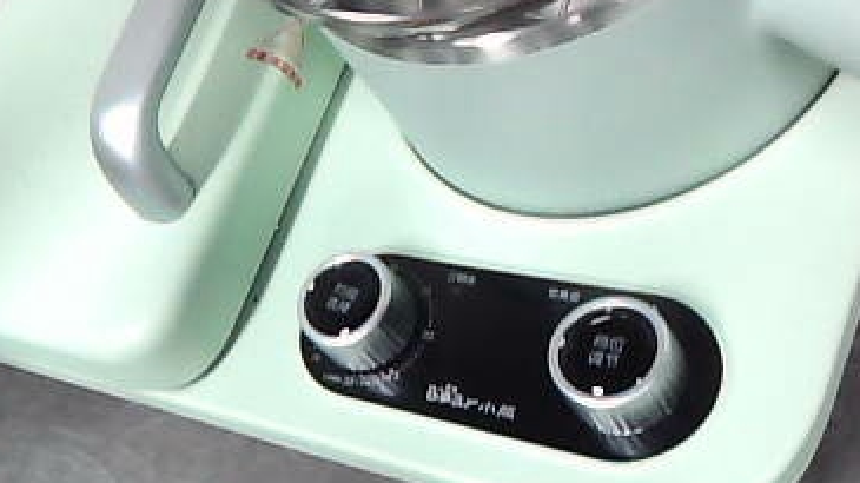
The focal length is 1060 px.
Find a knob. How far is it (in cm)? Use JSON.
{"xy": [356, 314], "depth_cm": 32.2}
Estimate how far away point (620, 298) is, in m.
0.285
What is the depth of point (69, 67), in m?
0.404
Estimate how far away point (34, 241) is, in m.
0.379
